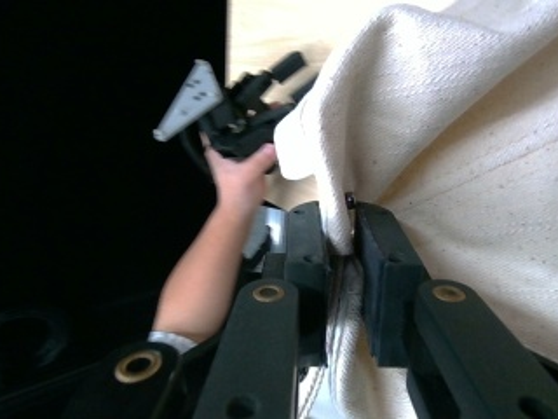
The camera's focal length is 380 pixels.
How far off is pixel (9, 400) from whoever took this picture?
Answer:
103.2 centimeters
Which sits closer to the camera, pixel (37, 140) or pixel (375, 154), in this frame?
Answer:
Pixel (375, 154)
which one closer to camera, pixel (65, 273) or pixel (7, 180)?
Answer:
Pixel (7, 180)
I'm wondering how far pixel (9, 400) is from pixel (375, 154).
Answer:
127.7 centimeters
